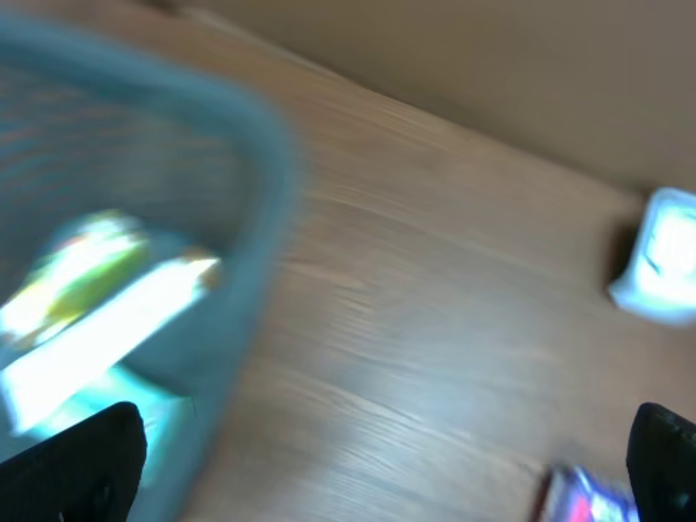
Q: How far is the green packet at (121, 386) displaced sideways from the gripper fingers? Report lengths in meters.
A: Left by 0.243 m
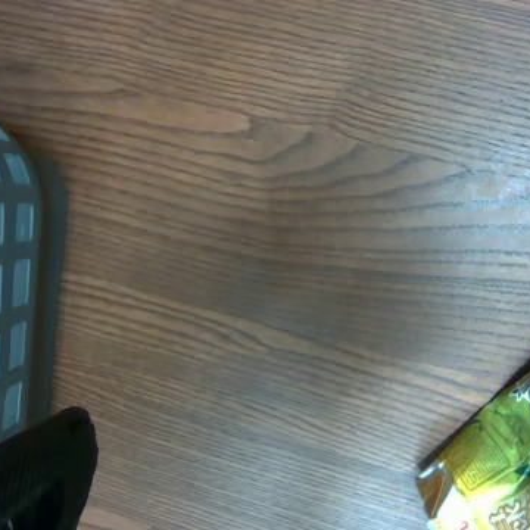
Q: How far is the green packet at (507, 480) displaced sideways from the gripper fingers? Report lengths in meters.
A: Right by 0.092 m
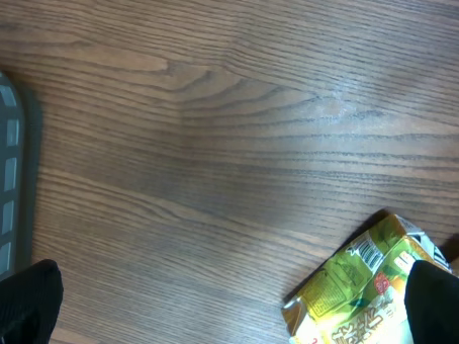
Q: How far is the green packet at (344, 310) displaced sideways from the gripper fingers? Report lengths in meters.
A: Right by 0.092 m
